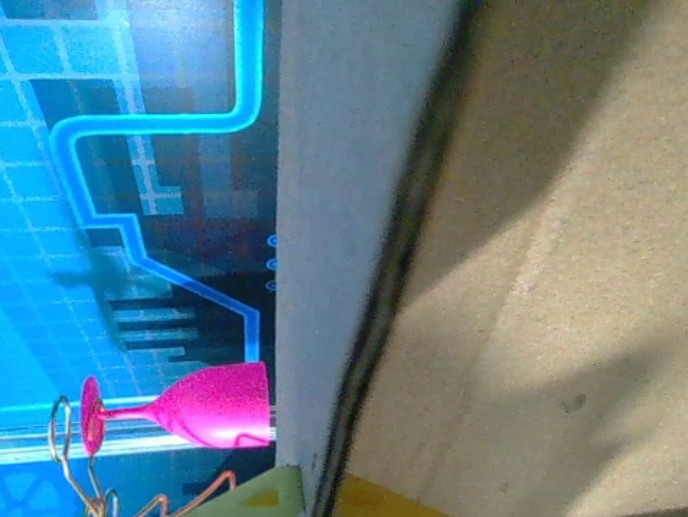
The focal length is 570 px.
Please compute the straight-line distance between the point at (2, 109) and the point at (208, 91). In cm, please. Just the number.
13.9

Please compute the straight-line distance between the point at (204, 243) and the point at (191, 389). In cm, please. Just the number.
13.6

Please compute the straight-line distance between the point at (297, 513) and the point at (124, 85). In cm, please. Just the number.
36.0

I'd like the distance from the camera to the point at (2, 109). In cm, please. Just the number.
36.9

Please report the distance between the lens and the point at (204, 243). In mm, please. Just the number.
512

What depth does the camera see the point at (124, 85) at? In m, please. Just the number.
0.371

